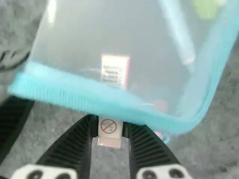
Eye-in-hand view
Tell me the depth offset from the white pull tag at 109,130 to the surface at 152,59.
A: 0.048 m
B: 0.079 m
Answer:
A
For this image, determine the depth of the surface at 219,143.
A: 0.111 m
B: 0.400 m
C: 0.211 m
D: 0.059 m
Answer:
C
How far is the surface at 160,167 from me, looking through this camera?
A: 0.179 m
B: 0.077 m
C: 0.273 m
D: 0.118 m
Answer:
B
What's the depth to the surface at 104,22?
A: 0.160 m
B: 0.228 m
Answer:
A
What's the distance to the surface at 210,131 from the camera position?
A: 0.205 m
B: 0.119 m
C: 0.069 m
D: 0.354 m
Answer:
A
